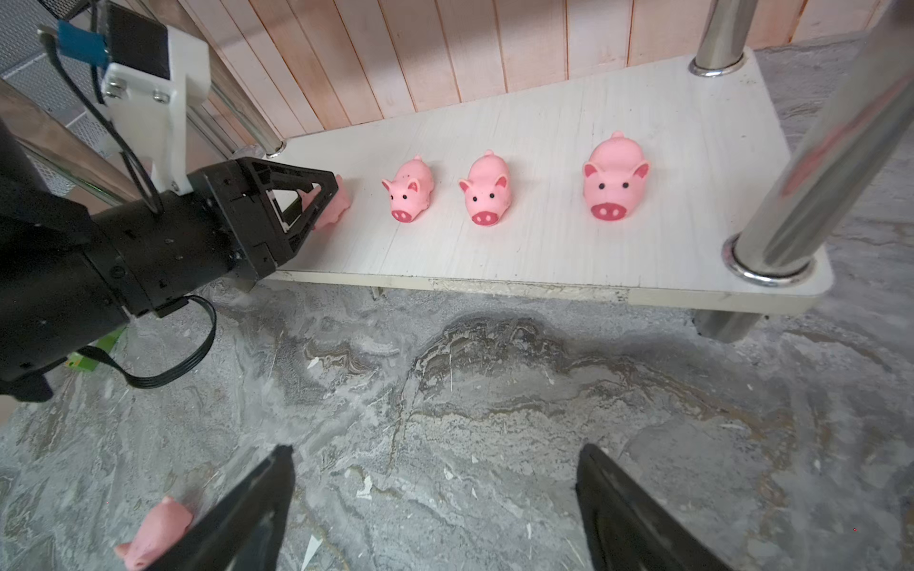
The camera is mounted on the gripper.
<question>Let's figure out how wide the pink pig at (617, 169) is. No need to be exact.</question>
<answer>About 36 mm.</answer>
